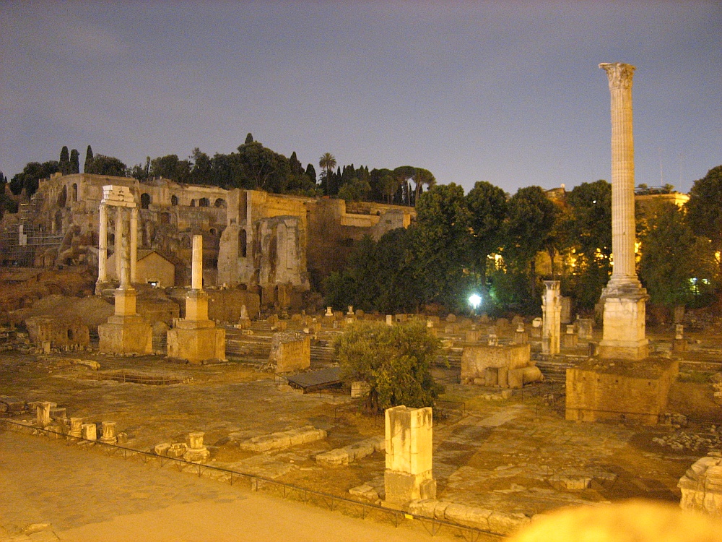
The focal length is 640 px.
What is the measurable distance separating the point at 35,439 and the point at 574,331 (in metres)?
24.1

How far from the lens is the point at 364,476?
10.6 m

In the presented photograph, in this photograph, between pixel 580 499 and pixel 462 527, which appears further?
pixel 580 499

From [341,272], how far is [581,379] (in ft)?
143

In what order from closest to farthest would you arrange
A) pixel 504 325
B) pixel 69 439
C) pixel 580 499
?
pixel 580 499 → pixel 69 439 → pixel 504 325

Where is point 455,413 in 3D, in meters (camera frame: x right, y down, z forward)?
(2.36, 3.57, 15.98)

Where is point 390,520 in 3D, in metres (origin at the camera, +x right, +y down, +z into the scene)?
(0.39, 3.31, 8.46)

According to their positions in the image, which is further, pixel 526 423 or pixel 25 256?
pixel 25 256

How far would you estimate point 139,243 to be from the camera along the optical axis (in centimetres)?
5994

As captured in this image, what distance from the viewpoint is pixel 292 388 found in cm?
1938

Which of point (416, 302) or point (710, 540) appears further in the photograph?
point (416, 302)

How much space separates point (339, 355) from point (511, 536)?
984 cm

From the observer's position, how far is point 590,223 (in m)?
39.2

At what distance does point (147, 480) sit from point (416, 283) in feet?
113

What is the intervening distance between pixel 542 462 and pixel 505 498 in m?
2.42

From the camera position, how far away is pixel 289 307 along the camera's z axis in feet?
172

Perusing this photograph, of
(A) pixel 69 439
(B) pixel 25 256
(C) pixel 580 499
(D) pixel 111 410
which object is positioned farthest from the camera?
(B) pixel 25 256

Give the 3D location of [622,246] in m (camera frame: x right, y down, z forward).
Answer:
(7.15, -0.66, 17.42)

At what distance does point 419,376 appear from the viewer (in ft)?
51.1

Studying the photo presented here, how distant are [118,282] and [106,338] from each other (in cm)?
1650

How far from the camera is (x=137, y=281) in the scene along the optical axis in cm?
5216

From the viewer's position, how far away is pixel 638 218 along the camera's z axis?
128 feet

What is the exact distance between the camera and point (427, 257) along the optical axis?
41.9m
